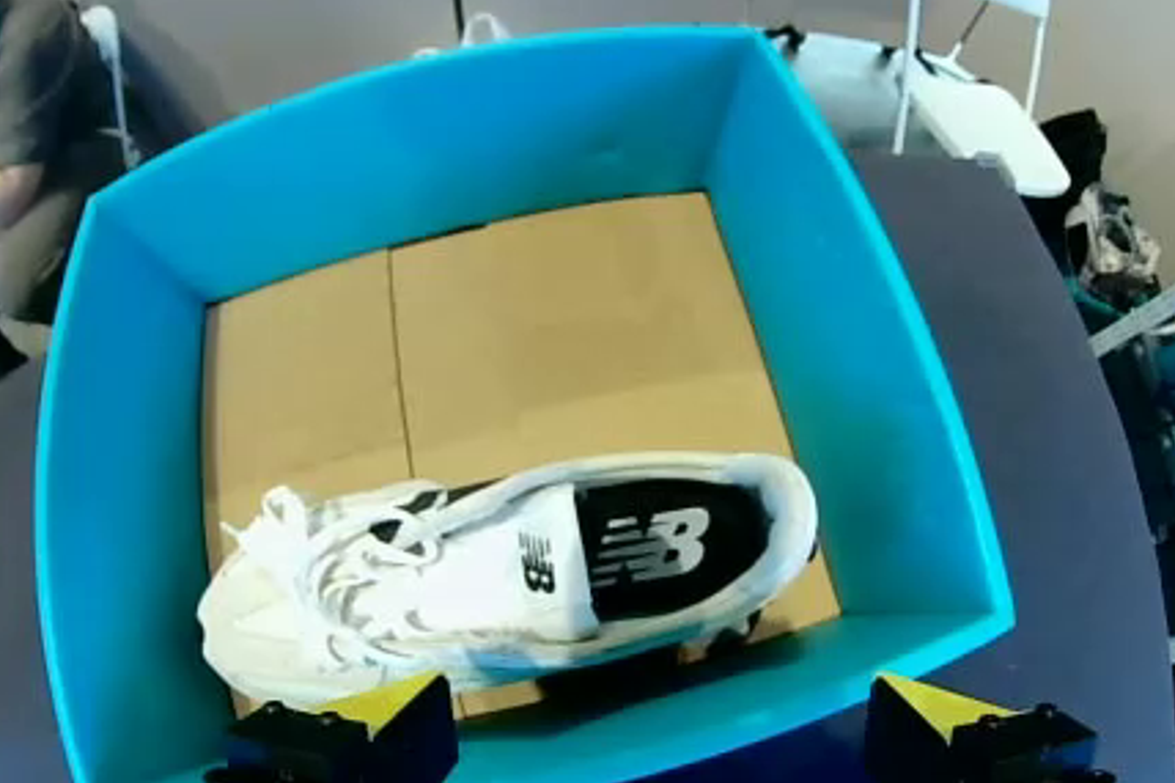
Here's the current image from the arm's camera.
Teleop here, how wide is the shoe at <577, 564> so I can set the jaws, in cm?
6.8 cm
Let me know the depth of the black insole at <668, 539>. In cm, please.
25.8 cm
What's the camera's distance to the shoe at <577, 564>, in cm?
18.7 cm
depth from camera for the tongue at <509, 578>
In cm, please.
19.0 cm
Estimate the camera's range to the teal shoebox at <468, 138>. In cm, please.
25.6 cm
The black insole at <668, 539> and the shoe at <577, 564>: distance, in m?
0.077 m
